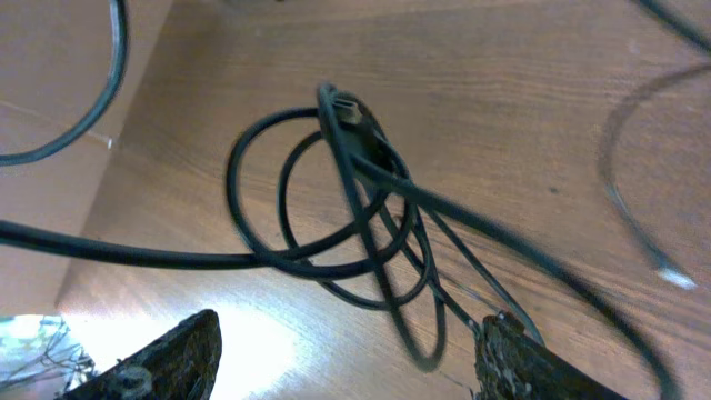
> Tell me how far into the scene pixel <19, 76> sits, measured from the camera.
Roughly 0.664 metres from the viewpoint.
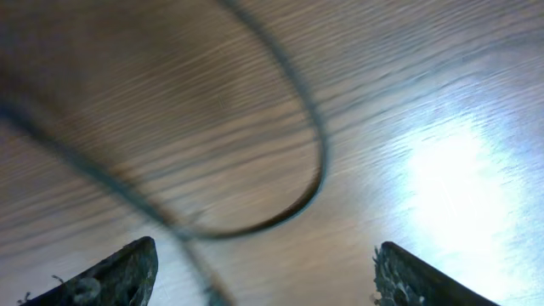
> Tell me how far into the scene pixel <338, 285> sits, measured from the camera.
Roughly 0.208 metres from the viewpoint.
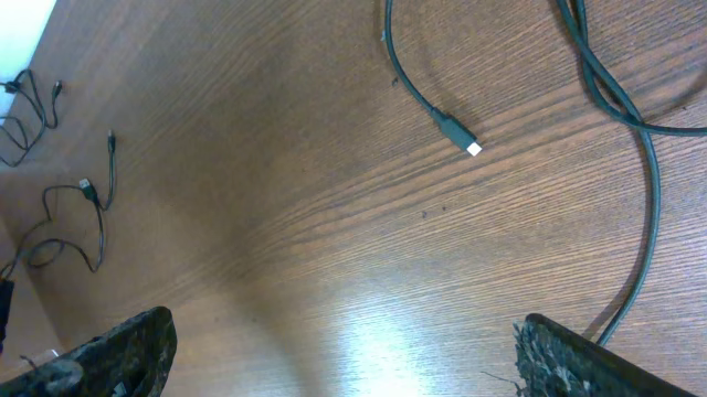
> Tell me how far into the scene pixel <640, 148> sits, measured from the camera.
Roughly 0.191 metres from the viewpoint.
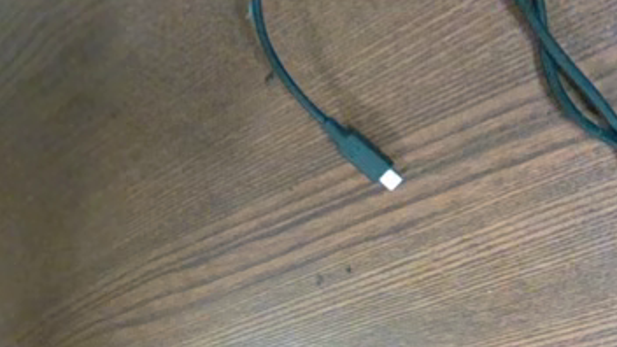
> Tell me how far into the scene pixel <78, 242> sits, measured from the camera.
Roughly 0.326 metres from the viewpoint.
